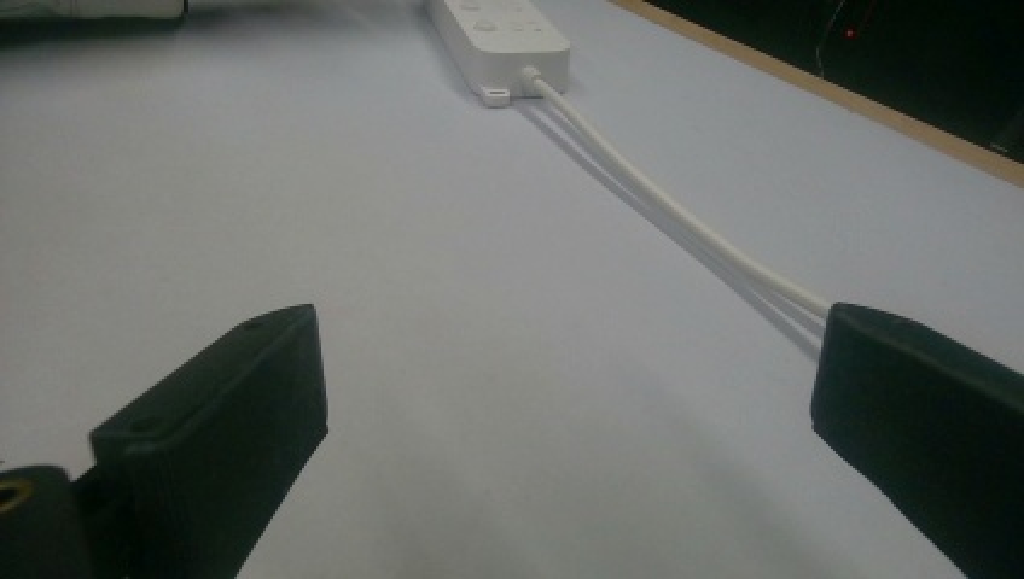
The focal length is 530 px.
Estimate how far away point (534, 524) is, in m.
0.152
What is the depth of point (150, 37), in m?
0.360
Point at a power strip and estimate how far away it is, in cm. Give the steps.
Pixel: (498, 34)
Endpoints: (452, 53), (568, 53)
Apparent size = 568 - 452 = 116 px
Physical size ~ 8.0 cm
Distance from the camera = focal length * physical size / apparent size = 530 * 8.0 / 116 = 36.6 cm
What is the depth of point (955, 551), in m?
0.071
